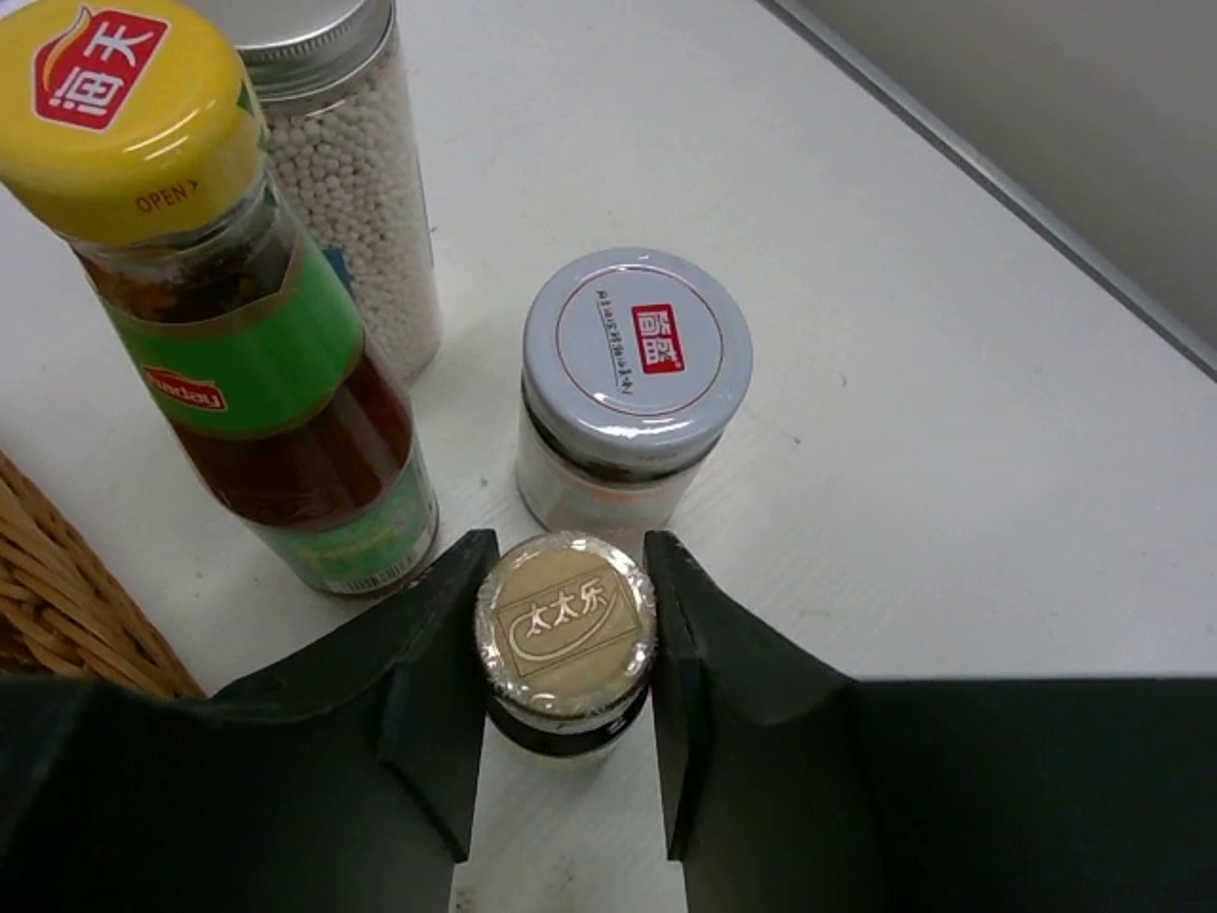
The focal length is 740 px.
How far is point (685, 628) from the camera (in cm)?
9.3
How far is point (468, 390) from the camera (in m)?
0.289
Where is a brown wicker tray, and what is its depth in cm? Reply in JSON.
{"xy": [69, 619], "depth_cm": 18.5}
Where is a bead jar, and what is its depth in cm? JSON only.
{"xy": [324, 58], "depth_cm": 15.5}
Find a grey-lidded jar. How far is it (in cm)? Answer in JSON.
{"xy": [636, 337], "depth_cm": 19.6}
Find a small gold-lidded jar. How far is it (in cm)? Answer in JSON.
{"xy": [563, 622], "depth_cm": 10.7}
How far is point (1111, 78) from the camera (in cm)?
34.3
